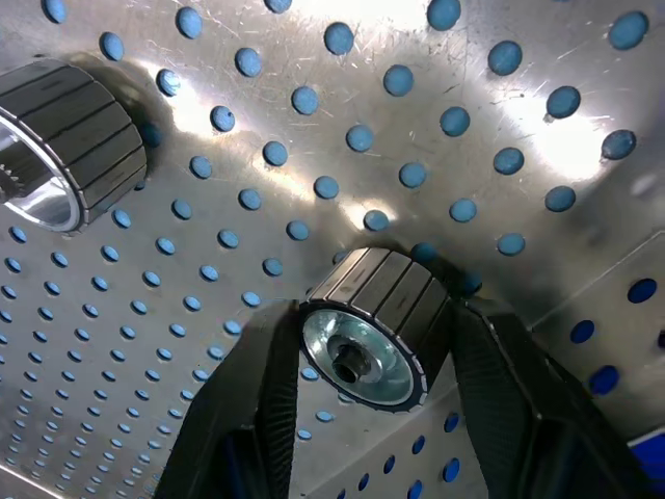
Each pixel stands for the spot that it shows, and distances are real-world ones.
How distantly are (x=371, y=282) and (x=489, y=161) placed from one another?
3.9cm

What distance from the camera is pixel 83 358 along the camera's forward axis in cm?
16.8

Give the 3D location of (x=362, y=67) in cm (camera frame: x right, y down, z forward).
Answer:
(0.6, -3.9, 8.6)

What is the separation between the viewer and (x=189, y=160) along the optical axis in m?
0.108

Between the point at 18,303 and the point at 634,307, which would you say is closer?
the point at 634,307

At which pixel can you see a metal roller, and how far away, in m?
[376, 323], 0.092 m

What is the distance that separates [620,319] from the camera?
0.086 m

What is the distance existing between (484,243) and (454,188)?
0.052 ft

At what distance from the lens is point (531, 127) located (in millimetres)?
83

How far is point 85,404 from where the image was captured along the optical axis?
0.187m

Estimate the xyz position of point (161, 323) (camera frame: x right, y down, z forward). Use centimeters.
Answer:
(-6.1, 2.5, 14.5)

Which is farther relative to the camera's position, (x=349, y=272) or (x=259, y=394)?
(x=349, y=272)

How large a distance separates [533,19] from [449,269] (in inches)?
2.22

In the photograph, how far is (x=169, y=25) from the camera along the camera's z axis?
90 millimetres

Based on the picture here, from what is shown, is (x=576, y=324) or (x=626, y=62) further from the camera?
(x=576, y=324)

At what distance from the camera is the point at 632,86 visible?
75 mm

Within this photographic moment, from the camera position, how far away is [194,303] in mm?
136
